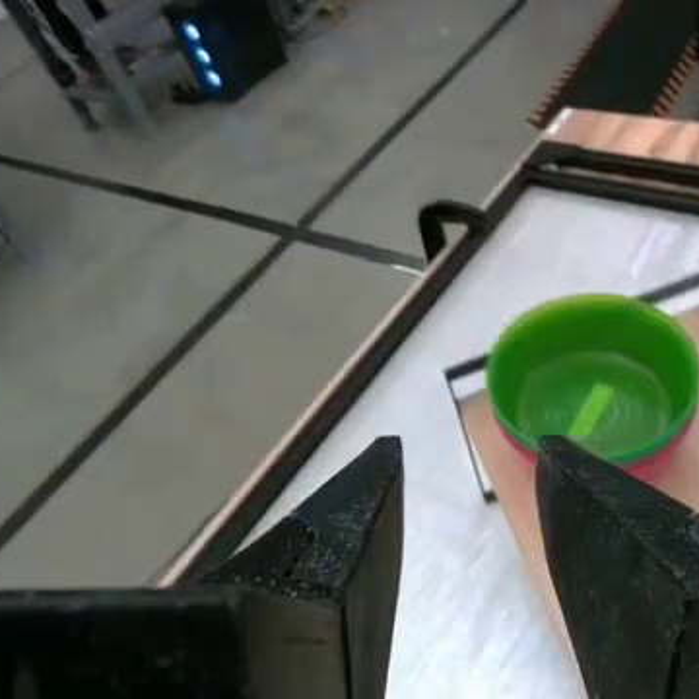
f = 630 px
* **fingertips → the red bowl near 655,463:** 26.5 cm.
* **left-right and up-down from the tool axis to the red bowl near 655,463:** 12.2 cm to the right; 11.6 cm down.
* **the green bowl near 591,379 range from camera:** 40.2 cm.
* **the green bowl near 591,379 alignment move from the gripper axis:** 10.3 cm to the right; 9.6 cm down.
